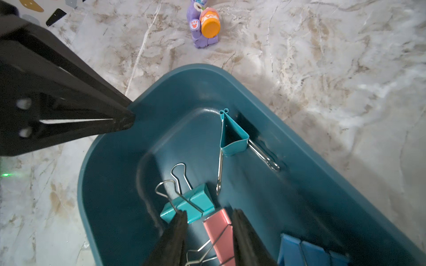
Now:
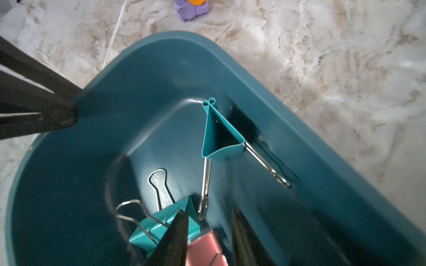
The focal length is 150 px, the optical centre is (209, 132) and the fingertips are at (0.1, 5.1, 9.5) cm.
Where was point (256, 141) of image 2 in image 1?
[255, 140]
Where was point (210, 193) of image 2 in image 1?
[222, 179]
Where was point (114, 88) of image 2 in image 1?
[154, 101]
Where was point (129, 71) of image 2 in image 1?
[165, 89]
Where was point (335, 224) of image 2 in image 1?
[311, 196]
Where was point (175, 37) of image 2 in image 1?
[200, 68]
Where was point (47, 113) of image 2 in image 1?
[118, 119]
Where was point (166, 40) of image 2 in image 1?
[193, 69]
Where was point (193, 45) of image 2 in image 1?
[213, 73]
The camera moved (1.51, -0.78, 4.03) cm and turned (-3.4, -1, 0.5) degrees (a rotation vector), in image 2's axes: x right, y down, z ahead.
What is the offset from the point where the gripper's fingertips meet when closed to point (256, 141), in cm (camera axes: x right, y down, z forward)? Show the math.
Match in image 1: (255, 140)
Lens distortion: small
Corrected for the turn = (255, 140) rotated by (3.4, 1, -0.5) degrees = (258, 131)
Disparity in y = 131 - 141 = -10 px
Pixels from centre = 131 - 132 = -1 px
Depth = (focal length * move down - pixels from centre * move ahead) / disparity = (150 * (-0.78) - (-1) * 4.03) / (-10) = (-117 - (-4.03)) / (-10) = -112.97 / (-10) = 11.3 cm
Right of the camera = (x - centre x) * depth / focal length = (256 - 209) * 11.3 / 150 = 3.5 cm
Down from the camera = (y - centre y) * depth / focal length = (141 - 132) * 11.3 / 150 = 0.7 cm
Offset = (right, down, depth) - fingertips = (3.5, 0.7, 11.3) - (0.1, 5.1, 9.5) = (3.4, -4.4, 1.8) cm
Between the fingers? no
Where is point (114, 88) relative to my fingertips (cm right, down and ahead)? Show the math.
Match in image 1: (154, 101)
Lens distortion: small
Corrected for the turn = (154, 101) rotated by (3.4, 1, -0.5) degrees = (156, 92)
Disparity in x = 156 - 114 = 42 px
Pixels from centre = 156 - 209 = -53 px
Depth = (focal length * move right - pixels from centre * move ahead) / disparity = (150 * 1.51 - (-53) * 4.03) / 42 = (226.5 - (-213.59)) / 42 = 440.09 / 42 = 10.5 cm
Right of the camera: about -6.7 cm
Down from the camera: about -2.9 cm
Offset = (right, down, depth) - fingertips = (-6.7, -2.9, 10.5) - (0.1, 5.1, 9.5) = (-6.8, -8.0, 1.0) cm
Between the fingers? no
